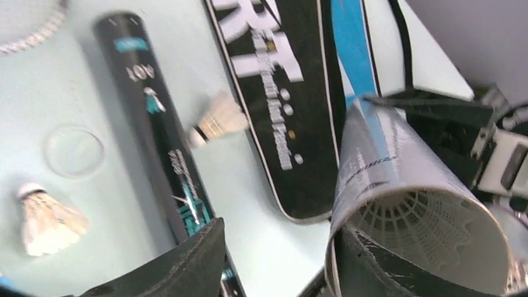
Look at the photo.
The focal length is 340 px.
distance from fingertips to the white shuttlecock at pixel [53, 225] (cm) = 34.0
